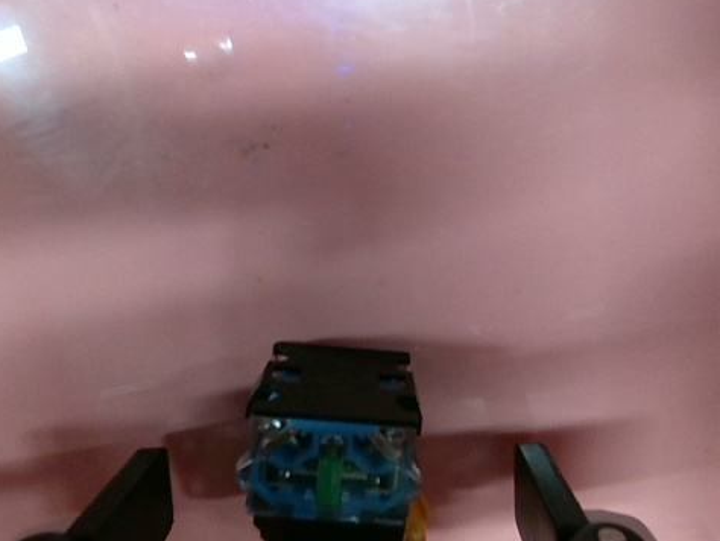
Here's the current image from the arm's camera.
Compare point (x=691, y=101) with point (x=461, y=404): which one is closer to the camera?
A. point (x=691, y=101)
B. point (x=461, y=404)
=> A. point (x=691, y=101)
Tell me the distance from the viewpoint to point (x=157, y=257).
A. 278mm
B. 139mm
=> B. 139mm
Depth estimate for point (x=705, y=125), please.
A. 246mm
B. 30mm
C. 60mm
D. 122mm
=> D. 122mm
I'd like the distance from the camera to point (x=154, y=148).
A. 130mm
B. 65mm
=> A. 130mm
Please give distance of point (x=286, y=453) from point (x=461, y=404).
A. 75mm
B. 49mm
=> B. 49mm
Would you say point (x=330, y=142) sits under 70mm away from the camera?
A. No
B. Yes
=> A. No
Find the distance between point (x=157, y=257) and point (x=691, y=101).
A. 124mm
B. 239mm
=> A. 124mm
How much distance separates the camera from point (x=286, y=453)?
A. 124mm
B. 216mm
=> A. 124mm
